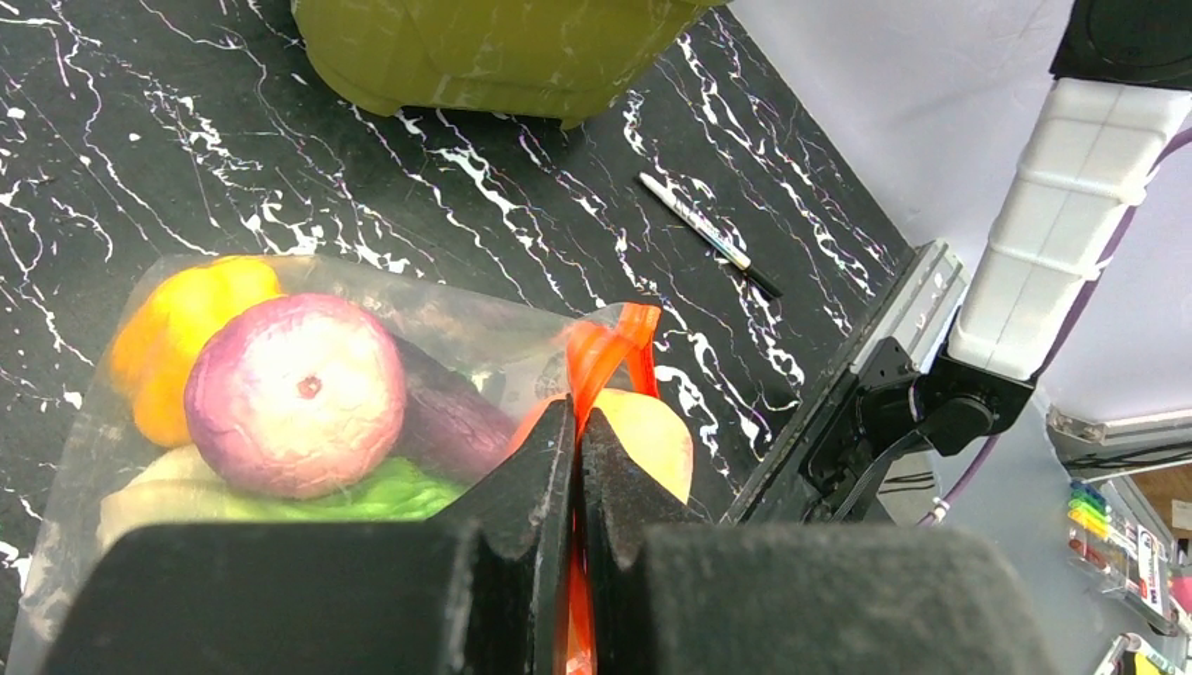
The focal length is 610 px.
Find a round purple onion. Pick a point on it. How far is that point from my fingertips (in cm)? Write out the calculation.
Where the fingertips would meet: pixel (577, 420), depth: about 14.9 cm
Round purple onion: pixel (295, 386), depth: about 21.8 cm
Forward = object depth - fingertip depth = 21.8 - 14.9 = 6.9 cm
Right of the fingertips: about -10.2 cm
Down from the fingertips: about -0.3 cm
Distance = sqrt(forward^2 + right^2 + down^2) = sqrt(6.9^2 + (-10.2)^2 + (-0.3)^2) = 12.3 cm
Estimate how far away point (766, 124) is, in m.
0.613
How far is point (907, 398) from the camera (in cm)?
48.4
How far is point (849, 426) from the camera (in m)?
0.521
